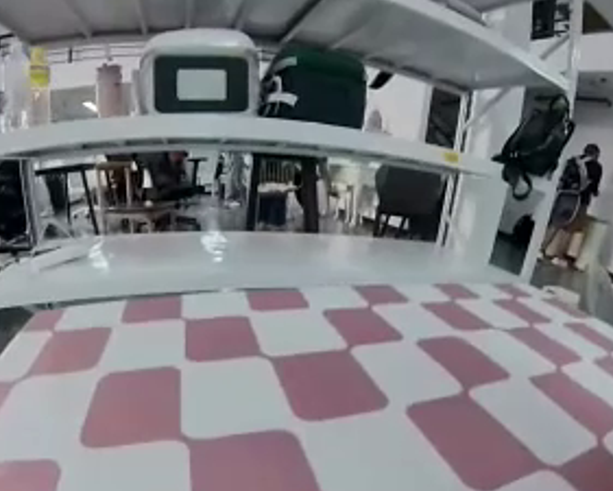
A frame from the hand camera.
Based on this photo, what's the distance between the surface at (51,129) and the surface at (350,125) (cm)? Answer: 77.8
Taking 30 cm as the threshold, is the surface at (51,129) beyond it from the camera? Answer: yep
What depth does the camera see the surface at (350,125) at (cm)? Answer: 102.1
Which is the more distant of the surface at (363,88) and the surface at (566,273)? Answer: surface at (566,273)
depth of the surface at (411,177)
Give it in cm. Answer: 222.5
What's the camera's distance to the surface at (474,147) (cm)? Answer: 171.6
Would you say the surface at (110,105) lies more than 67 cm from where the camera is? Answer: yep
